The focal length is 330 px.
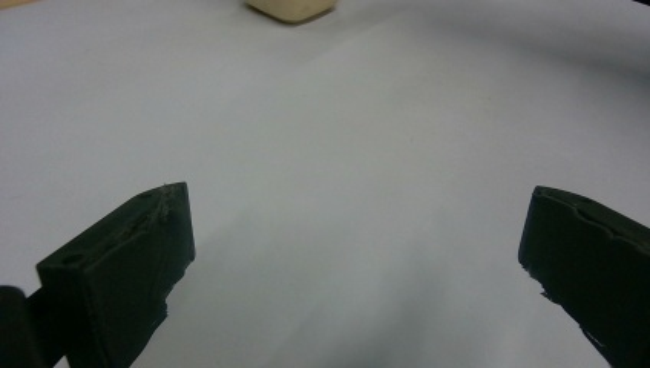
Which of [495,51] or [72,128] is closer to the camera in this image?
[72,128]

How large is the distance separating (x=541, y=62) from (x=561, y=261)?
30.5 centimetres

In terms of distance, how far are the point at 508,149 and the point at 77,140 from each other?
27.5 centimetres

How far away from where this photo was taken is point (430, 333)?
0.14m

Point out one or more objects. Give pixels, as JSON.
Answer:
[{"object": "cream cup", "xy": [292, 6]}]

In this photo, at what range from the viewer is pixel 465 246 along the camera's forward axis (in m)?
0.17

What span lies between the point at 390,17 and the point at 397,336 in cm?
31.2

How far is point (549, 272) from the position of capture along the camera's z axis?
79mm

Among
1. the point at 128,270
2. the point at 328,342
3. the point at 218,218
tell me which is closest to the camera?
the point at 128,270

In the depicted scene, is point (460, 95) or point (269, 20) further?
point (269, 20)

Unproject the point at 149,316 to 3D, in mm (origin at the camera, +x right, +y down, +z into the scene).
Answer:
(-37, 28, 69)

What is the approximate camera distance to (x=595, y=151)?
0.23 meters

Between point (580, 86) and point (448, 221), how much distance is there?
21.2 centimetres

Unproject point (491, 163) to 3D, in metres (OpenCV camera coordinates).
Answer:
(0.108, -0.014, 0.215)

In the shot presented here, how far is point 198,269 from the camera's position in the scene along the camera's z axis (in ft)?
0.50

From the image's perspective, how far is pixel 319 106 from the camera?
238mm

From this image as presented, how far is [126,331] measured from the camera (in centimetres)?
6.3

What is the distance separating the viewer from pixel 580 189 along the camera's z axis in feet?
0.68
